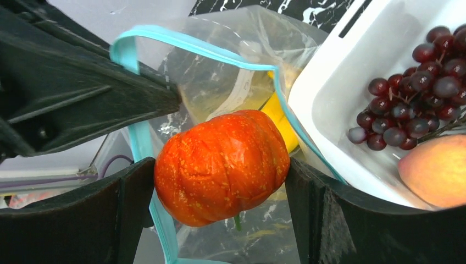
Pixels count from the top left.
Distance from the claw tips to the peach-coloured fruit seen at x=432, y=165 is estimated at 20.4 cm.
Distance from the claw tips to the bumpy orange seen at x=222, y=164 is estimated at 4.3 cm.
